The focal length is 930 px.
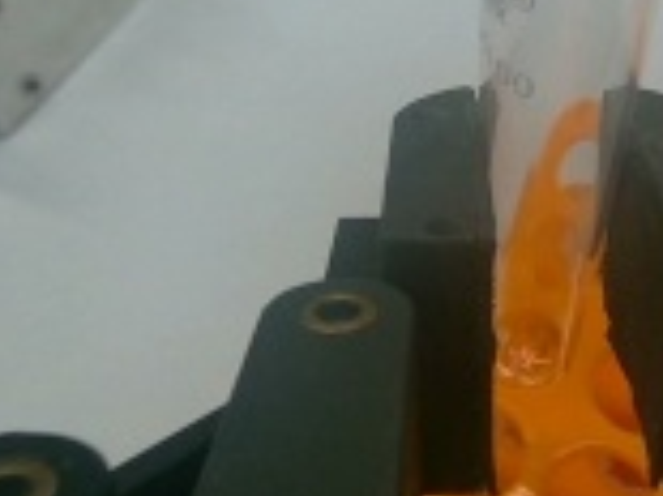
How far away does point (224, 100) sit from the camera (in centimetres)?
29.1

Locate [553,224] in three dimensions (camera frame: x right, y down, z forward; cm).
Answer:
(2.2, -0.2, 9.0)

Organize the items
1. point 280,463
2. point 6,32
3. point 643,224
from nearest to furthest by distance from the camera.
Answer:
1. point 280,463
2. point 643,224
3. point 6,32

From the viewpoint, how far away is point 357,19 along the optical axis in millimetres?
303

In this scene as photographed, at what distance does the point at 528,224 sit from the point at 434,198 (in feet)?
0.04

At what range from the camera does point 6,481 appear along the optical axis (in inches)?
2.59

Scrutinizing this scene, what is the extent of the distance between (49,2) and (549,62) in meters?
0.25

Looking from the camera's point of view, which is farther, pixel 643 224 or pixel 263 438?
pixel 643 224

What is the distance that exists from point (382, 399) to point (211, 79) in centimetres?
24.5

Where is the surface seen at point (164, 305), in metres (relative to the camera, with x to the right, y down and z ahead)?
(-0.041, 0.014, 0.247)

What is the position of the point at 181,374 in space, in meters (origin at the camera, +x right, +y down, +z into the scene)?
(-0.034, 0.030, 0.233)

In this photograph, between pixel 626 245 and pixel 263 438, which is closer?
pixel 263 438

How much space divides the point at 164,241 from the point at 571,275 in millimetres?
179

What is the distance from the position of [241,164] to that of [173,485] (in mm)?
205

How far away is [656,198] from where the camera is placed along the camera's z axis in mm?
80

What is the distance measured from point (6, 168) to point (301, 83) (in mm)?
89

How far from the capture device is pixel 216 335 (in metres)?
0.24

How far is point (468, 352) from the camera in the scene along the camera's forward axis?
0.08 m

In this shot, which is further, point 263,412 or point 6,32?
point 6,32

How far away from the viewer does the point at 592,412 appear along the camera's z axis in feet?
0.51

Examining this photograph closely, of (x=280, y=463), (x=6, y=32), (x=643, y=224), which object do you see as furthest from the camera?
(x=6, y=32)

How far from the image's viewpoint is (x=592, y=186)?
0.09 metres

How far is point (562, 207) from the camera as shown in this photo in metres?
0.09
